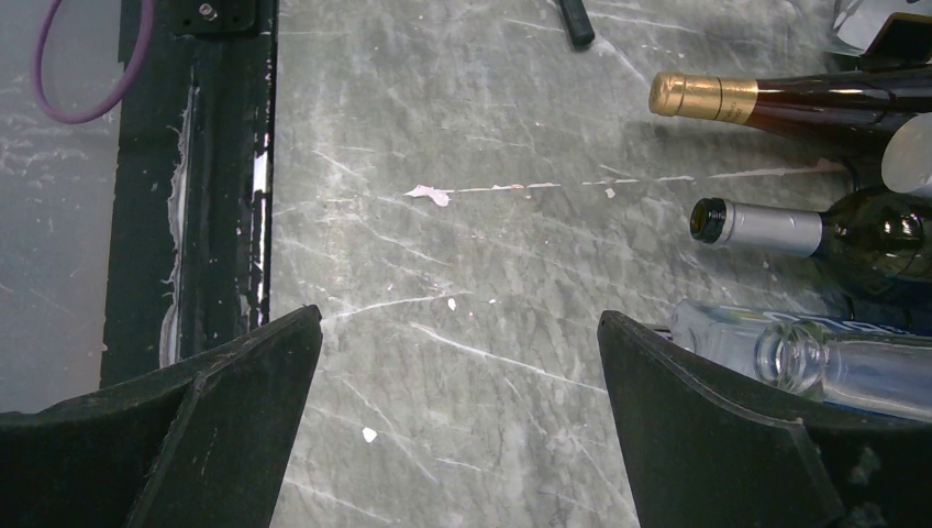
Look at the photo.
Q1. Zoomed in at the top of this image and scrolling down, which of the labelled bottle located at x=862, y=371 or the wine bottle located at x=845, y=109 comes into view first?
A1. the wine bottle

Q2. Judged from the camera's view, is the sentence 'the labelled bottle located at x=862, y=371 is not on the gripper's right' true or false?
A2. false

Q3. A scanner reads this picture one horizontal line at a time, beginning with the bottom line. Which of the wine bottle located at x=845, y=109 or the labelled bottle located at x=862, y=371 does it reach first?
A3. the labelled bottle

